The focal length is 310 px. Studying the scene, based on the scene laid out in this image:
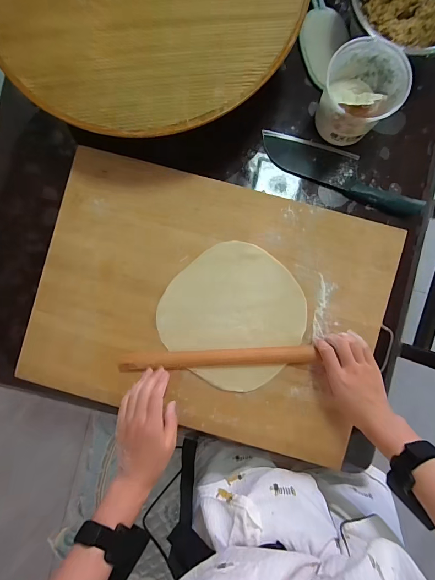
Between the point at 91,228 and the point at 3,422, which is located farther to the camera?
the point at 3,422

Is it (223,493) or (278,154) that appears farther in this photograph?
(278,154)

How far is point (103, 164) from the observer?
1.717ft

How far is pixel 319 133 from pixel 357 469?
0.61 m

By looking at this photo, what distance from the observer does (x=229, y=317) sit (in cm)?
51.8

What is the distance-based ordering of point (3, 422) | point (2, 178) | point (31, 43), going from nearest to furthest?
point (31, 43) < point (2, 178) < point (3, 422)

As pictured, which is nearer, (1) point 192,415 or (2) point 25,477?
(1) point 192,415

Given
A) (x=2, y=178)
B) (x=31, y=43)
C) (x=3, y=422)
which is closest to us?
(x=31, y=43)

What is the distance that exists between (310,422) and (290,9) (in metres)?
0.60

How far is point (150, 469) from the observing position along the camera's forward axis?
41.6cm

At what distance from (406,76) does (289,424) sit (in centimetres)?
55.0

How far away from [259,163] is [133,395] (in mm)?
428

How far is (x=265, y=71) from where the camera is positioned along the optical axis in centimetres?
41.4

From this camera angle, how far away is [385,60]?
0.45 meters

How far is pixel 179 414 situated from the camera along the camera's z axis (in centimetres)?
51.4

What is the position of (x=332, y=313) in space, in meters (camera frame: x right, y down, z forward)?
(0.190, 0.039, 0.516)

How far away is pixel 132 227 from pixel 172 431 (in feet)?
1.07

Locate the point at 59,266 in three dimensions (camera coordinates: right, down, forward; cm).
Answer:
(-26.8, -4.0, 52.7)

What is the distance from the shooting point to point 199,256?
0.52 m

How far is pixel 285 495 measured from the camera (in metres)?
0.43

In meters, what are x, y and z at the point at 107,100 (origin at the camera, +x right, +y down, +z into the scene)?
(-0.148, -0.256, 0.420)

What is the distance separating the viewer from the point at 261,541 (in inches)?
14.80

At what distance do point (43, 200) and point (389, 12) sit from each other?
655mm
